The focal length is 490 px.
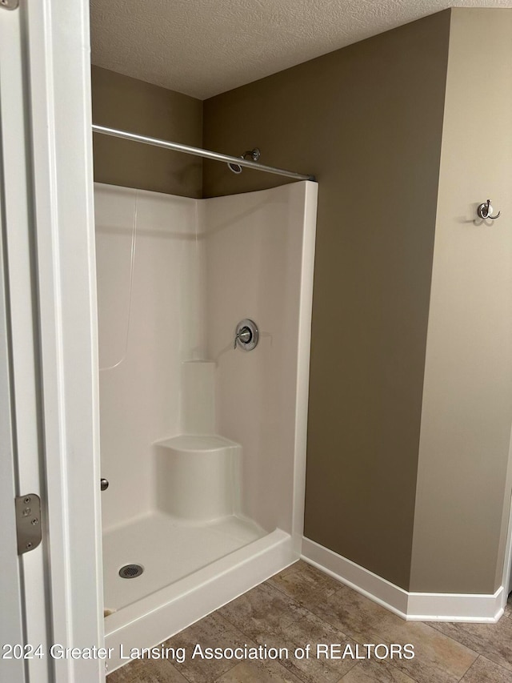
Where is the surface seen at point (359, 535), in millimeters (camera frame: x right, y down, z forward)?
(459, 857, 2148)

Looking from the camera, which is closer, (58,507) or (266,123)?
(58,507)

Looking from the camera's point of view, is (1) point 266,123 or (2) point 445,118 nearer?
(2) point 445,118

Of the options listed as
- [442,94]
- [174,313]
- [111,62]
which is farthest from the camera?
[174,313]

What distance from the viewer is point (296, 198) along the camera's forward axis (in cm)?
220

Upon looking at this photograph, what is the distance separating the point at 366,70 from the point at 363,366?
4.02ft

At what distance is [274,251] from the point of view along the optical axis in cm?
235

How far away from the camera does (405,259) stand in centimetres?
192

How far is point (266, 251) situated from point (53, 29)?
5.54 ft

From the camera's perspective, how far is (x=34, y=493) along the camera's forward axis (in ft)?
2.56

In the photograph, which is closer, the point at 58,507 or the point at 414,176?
the point at 58,507

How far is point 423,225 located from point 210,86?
143cm

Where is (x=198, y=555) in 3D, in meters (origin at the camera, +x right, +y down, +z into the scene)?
(-0.27, 1.02, 2.31)

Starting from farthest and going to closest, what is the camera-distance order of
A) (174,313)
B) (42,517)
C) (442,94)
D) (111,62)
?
(174,313)
(111,62)
(442,94)
(42,517)

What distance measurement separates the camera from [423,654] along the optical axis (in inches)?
70.6

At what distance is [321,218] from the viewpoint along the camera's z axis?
2.21m

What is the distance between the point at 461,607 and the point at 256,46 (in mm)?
2490

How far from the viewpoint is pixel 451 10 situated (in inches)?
68.3

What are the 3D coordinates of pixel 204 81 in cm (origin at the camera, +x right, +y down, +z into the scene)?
(-26, -132, 247)

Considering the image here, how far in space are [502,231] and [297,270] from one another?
0.84 m

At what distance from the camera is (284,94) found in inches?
91.1

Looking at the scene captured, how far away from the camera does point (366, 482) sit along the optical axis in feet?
6.94

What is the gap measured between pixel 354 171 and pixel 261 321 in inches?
32.6
